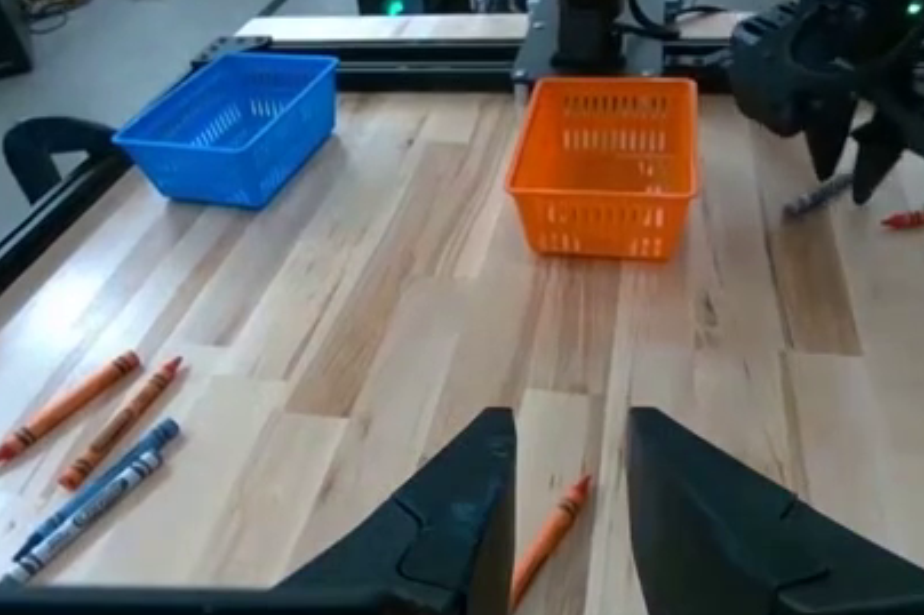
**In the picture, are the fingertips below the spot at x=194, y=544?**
no

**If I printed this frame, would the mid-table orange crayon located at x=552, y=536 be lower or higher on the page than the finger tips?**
lower

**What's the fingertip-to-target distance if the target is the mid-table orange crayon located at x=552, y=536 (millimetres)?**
227 mm

